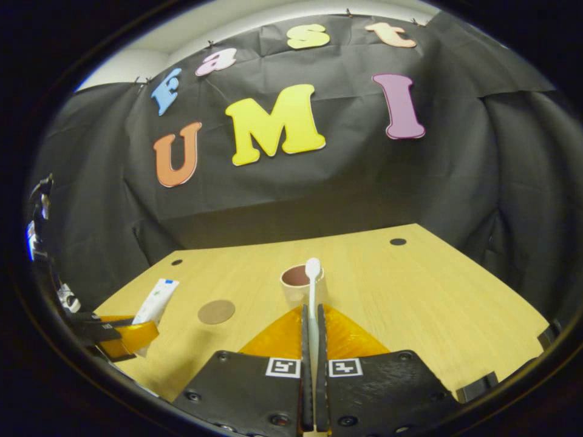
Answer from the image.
Operator: depth of point 258,320
[centimetres] Number only.
Robot: 33.3
Operator: Give me the depth of point 264,130. [centimetres] Number only.
Robot: 65.4
Operator: Tell me if point 206,257 is nearer to the camera than 100 cm. Reply YES or NO.
Robot: YES.
